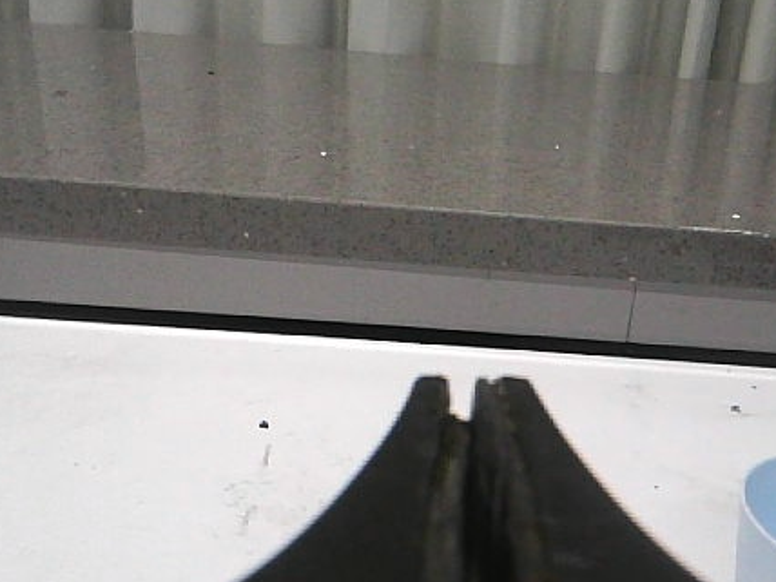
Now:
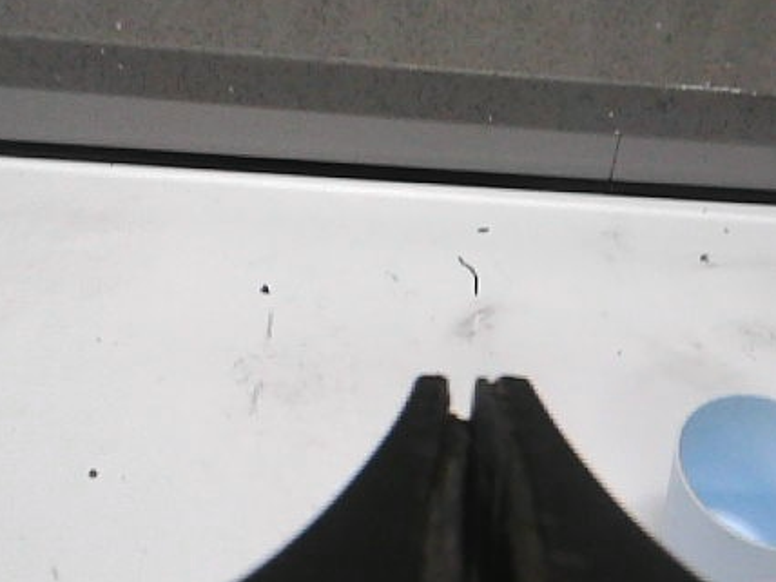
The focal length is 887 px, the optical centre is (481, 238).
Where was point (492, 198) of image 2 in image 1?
[506, 355]
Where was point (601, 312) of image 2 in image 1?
[631, 451]
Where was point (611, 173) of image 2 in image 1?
[627, 334]
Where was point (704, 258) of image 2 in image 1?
[735, 409]
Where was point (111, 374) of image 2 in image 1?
[85, 494]
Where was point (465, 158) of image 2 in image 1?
[477, 315]
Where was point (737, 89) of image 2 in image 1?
[749, 232]
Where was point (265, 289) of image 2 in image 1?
[264, 424]
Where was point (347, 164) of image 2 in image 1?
[356, 323]
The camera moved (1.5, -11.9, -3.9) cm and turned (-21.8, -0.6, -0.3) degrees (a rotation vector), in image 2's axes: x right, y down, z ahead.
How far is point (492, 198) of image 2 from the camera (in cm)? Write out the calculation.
Same point in image 1: (506, 355)
Lens distortion: small
With the camera's turn undone = (506, 355) rotated by (21.8, 0.6, 0.3) degrees = (516, 12)
Parallax in y = 12 - 198 = -186 px
Pixels from centre = 12 - 238 = -226 px
Depth = (focal length * move down - pixels from centre * move ahead) / parallax = (887 * (-11.9) - (-226) * (-3.9)) / (-186) = (-10555.3 - 881.4) / (-186) = -11436.7 / (-186) = 61.5 cm
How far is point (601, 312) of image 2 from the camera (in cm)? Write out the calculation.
Same point in image 1: (631, 451)
Lens distortion: small
With the camera's turn undone = (631, 451) rotated by (21.8, 0.6, 0.3) degrees = (638, 110)
Parallax in y = 110 - 312 = -202 px
Pixels from centre = 110 - 238 = -128 px
Depth = (focal length * move down - pixels from centre * move ahead) / parallax = (887 * (-11.9) - (-128) * (-3.9)) / (-202) = (-10555.3 - 499.2) / (-202) = -11054.5 / (-202) = 54.7 cm
